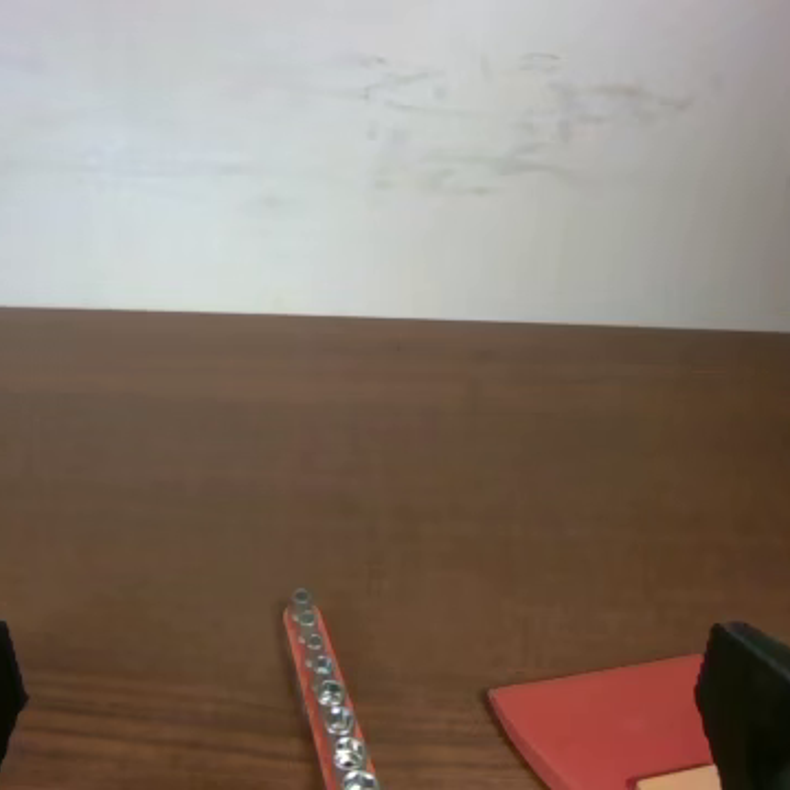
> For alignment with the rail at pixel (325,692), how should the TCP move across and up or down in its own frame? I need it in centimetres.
left: 1.1 centimetres, then down: 14.8 centimetres
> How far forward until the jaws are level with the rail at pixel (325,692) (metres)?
0.129 metres
